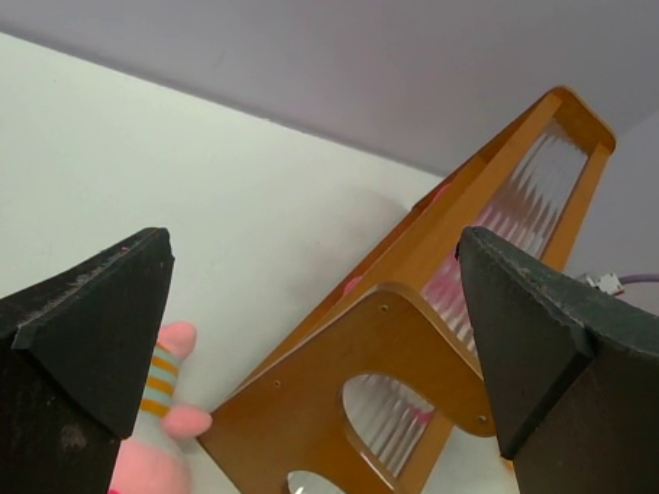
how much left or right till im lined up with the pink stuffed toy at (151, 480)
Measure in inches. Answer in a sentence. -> Laterally, the pink stuffed toy at (151, 480) lies away from the gripper tips by 4.9 inches left.
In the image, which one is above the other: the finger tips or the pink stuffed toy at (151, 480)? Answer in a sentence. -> In the image, the finger tips are above the pink stuffed toy at (151, 480).
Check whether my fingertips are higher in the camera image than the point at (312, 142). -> No.
